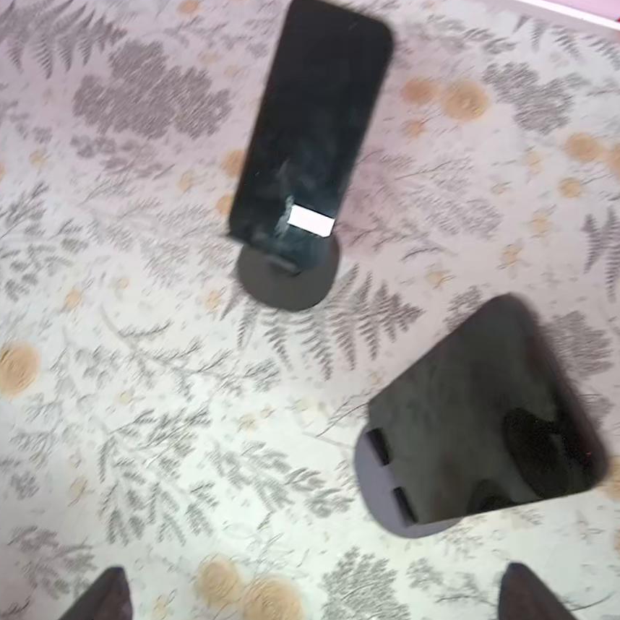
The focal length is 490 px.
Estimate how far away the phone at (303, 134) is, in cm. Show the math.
Actual size ≈ 6.9 cm
Opposite edges: (257, 119), (359, 153)
Size in pixels = √((359 - 257)² + (153 - 119)²) = 108 px
Depth = focal length × actual size / size in pixels = 490 × 6.9 / 108 = 31.3 cm
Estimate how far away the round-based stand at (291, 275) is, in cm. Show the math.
Actual size ≈ 7.9 cm
Opposite edges: (240, 282), (337, 270)
Size in pixels = √((337 - 240)² + (282 - 270)²) = 98 px
Depth = focal length × actual size / size in pixels = 490 × 7.9 / 98 = 39.5 cm
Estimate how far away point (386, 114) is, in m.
0.439
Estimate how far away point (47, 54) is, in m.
0.487
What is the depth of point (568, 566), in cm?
31.8
